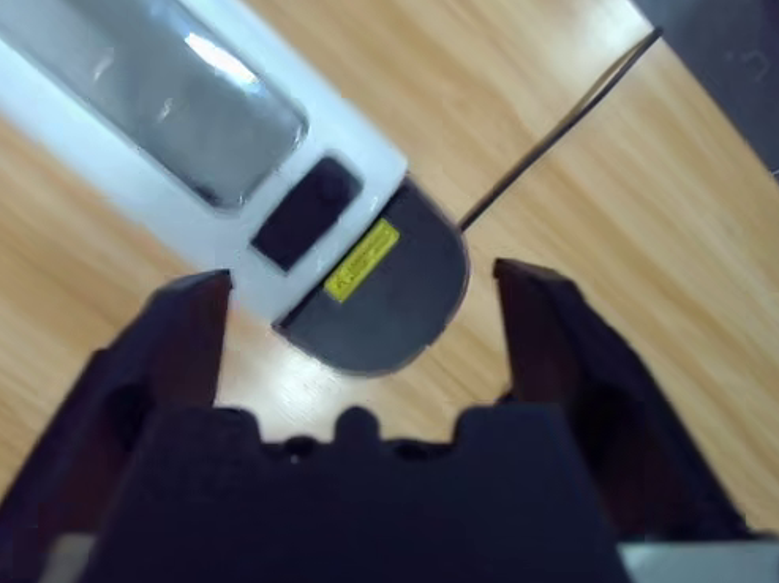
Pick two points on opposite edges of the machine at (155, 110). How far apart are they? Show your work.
True size ≈ 9.1 cm
Edge pixels: (96, 183), (243, 4)
Size in pixels = √((243 - 96)² + (183 - 4)²) = 232 px
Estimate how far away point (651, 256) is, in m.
0.454
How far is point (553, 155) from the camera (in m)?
0.427
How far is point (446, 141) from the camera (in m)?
0.409
